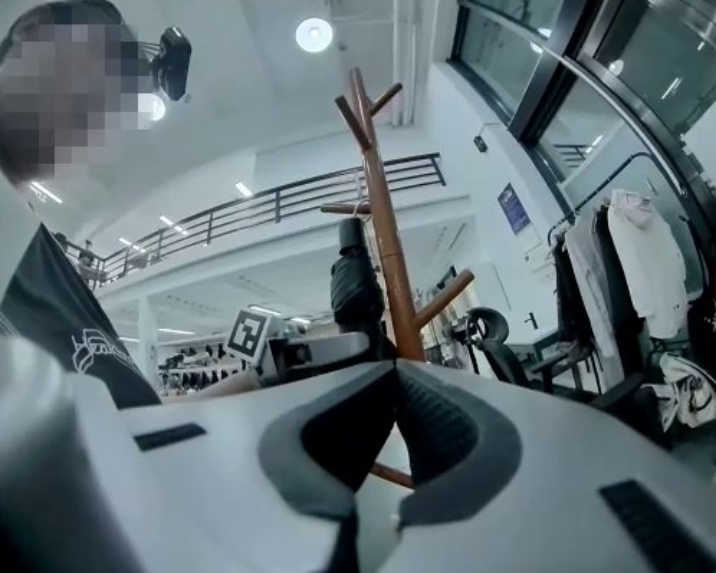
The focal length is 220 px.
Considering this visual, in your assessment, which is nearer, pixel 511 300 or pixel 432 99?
pixel 511 300

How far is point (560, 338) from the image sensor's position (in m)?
1.138

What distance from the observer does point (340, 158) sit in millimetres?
3088

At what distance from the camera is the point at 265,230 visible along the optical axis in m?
2.734

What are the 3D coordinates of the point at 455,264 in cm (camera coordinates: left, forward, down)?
(-163.4, 342.6, -34.5)

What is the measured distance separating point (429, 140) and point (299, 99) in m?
2.329

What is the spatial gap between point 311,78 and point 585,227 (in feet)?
13.701

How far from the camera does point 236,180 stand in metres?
3.523

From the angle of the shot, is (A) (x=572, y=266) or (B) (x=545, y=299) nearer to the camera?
(A) (x=572, y=266)

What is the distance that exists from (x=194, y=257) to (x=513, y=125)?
4203 mm

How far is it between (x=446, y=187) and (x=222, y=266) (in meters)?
3.141

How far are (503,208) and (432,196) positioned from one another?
0.937 metres

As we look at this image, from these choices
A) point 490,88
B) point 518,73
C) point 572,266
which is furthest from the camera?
point 490,88

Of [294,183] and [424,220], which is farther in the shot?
[294,183]

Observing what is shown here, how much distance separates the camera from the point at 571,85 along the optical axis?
27.82 inches

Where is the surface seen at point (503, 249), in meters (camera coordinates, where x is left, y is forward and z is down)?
(-1.502, 1.912, -0.362)

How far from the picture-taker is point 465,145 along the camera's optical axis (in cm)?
200.0

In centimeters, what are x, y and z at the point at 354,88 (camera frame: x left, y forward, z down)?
(2.5, 35.5, -41.6)

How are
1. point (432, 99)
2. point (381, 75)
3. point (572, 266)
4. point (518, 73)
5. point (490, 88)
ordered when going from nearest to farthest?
1. point (572, 266)
2. point (518, 73)
3. point (490, 88)
4. point (432, 99)
5. point (381, 75)

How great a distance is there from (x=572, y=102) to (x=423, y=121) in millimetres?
2547

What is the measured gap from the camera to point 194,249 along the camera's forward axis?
287.8cm

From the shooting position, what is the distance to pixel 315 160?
10.378ft

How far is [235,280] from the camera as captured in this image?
3.256m
